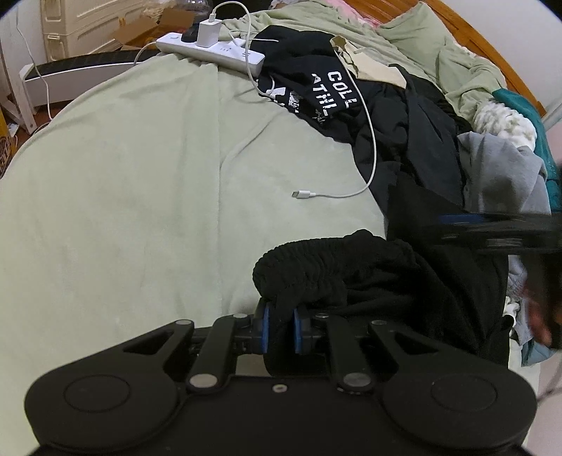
(1) From where the camera is, is the white power strip @ (210, 52) the more distant one compared to pixel (204, 256)? True or false?
Solution: true
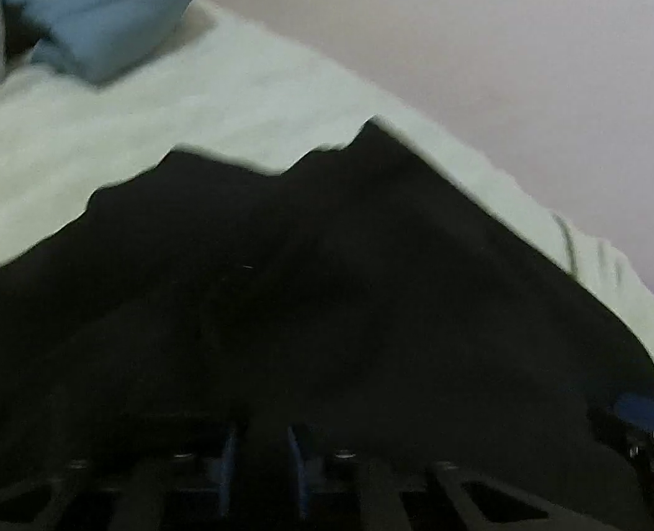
(2) From where the camera is, is pixel (39, 66) the more distant one compared to pixel (597, 197)? True or false?
Solution: false
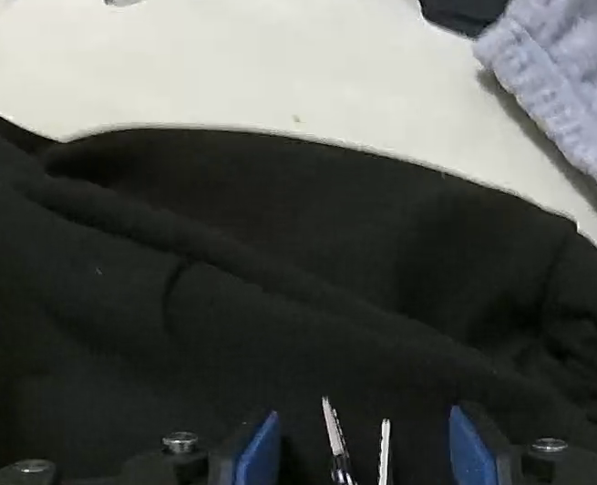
(3) From where the camera is, is the pale green bed @ (198, 44) the more distant one compared to pixel (553, 232)? True or false?
Solution: true
